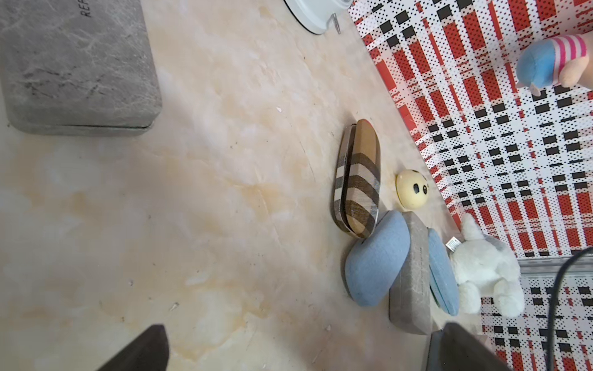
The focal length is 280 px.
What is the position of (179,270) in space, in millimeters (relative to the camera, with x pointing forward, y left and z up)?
(192, 79, -53)

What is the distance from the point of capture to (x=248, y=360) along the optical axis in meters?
0.217

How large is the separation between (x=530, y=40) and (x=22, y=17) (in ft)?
2.201

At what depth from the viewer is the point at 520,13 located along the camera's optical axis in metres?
0.467

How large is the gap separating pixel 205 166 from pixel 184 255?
0.065m

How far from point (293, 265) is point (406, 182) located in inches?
11.85

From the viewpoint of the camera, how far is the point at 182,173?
0.207 metres

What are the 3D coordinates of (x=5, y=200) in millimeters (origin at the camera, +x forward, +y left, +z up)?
(138, 140, -6)

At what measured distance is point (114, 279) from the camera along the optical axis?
0.164 m

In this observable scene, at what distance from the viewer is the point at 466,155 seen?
693 millimetres

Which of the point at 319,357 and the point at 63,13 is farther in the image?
the point at 319,357

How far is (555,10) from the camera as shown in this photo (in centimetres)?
44.6

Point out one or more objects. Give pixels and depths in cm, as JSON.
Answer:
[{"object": "grey case", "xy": [63, 32], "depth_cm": 13.9}]

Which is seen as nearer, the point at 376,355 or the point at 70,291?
the point at 70,291

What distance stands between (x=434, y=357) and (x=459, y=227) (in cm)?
47.8

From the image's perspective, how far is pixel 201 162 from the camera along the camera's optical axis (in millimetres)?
220

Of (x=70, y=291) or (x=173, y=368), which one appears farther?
(x=173, y=368)

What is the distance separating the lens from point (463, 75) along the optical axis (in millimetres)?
570
